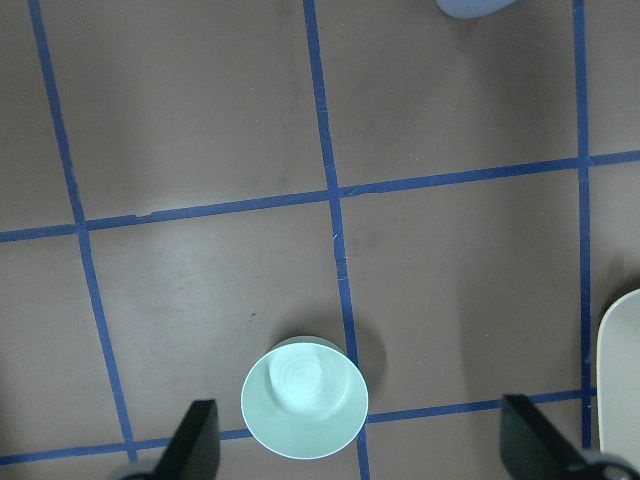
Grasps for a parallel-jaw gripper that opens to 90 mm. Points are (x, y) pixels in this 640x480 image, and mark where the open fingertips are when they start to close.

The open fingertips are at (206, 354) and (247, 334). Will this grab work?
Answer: No

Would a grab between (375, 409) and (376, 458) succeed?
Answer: No

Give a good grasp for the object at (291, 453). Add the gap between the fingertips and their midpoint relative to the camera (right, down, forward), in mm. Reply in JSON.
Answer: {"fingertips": [[341, 389], [376, 392]], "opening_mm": 34, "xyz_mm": [36, 148, 456]}

